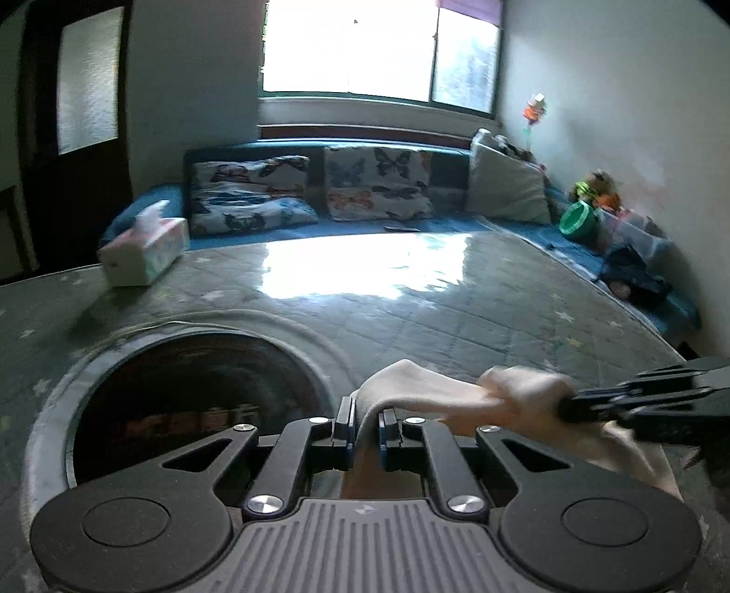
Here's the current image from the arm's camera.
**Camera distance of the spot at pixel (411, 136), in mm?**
Estimated at 2259 millimetres.

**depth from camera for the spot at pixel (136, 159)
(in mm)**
I'd estimate 1508 millimetres.

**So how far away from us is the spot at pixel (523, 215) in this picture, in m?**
Close to 1.969 metres.

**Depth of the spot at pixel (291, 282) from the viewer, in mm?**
Depth: 416 millimetres.

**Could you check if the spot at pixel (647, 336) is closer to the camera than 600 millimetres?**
Yes.

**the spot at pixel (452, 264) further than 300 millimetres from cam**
Yes.

